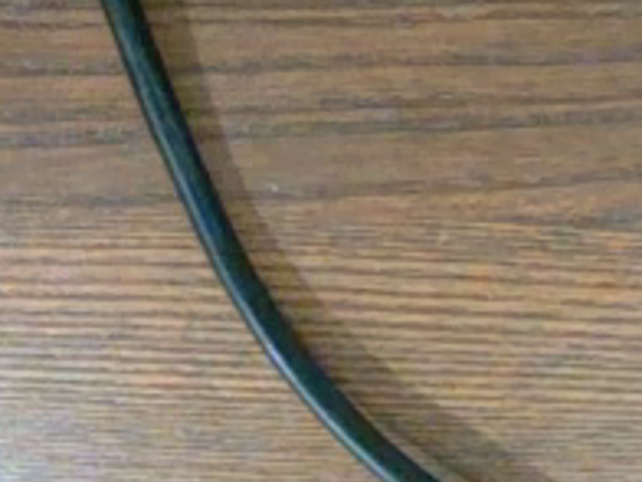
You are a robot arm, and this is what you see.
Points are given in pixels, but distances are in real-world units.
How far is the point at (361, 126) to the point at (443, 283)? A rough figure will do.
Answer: 3 centimetres.
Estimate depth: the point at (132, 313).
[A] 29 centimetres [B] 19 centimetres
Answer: B
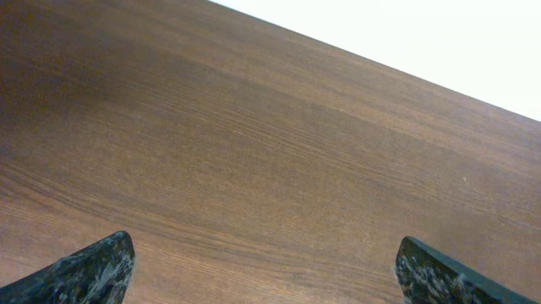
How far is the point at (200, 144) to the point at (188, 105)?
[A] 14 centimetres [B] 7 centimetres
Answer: B
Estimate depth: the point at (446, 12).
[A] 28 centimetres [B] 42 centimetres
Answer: B
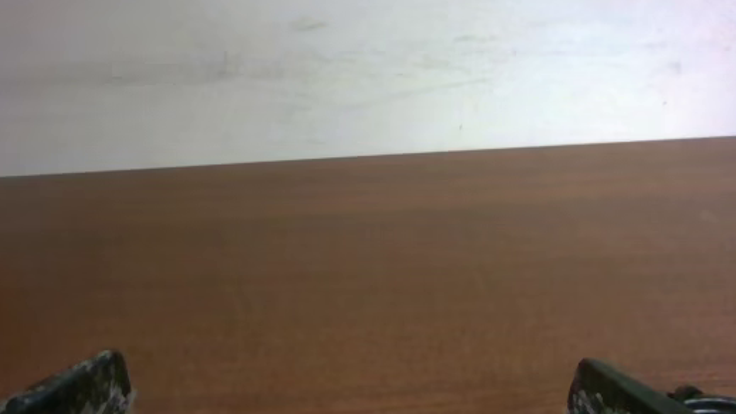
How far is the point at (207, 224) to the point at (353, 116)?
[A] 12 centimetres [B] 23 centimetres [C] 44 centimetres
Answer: B
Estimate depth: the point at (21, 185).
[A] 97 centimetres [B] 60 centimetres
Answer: B
